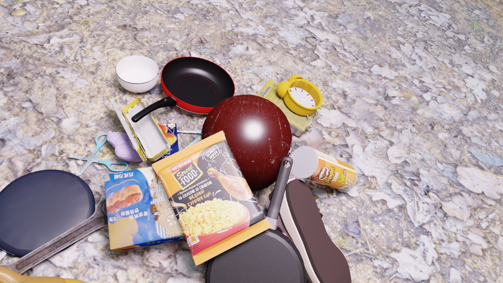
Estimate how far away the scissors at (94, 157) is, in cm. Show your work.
Opposite edges: (70, 158), (105, 133)
Real span parallel to the image plane ≈ 10.3 cm
Span in the image = √((105 - 70)² + (158 - 133)²) = 43 px
Focal length ≈ 360 px
Depth = focal length × real span / span in the image = 360 × 10.3 / 43 = 86.2 cm
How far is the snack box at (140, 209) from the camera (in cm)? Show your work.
Opposite edges: (133, 169), (149, 246)
Real span parallel to the image plane ≈ 16.5 cm
Span in the image = √((149 - 133)² + (246 - 169)²) = 79 px
Depth = focal length × real span / span in the image = 360 × 16.5 / 79 = 75.2 cm
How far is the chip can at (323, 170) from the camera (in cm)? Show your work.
Opposite edges: (290, 157), (357, 175)
Real span parallel to the image plane ≈ 16.9 cm
Span in the image = √((357 - 290)² + (175 - 157)²) = 69 px
Depth = focal length × real span / span in the image = 360 × 16.9 / 69 = 88.2 cm
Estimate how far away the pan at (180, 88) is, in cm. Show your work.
Opposite edges: (133, 119), (234, 85)
Real span parallel to the image plane ≈ 28.9 cm
Span in the image = √((234 - 133)² + (119 - 85)²) = 107 px
Depth = focal length × real span / span in the image = 360 × 28.9 / 107 = 97.2 cm
